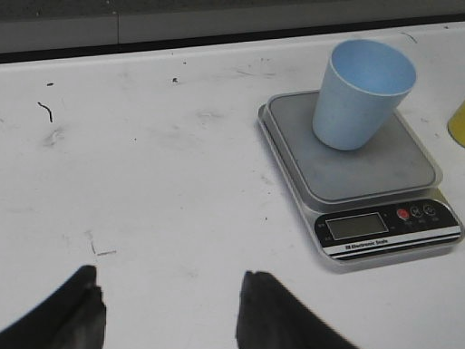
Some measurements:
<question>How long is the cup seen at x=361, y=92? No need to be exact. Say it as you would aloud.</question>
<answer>Ninety-nine millimetres.</answer>
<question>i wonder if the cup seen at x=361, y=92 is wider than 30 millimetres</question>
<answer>Yes.</answer>
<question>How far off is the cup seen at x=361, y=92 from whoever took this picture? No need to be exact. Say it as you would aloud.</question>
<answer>Three hundred sixty-eight millimetres.</answer>
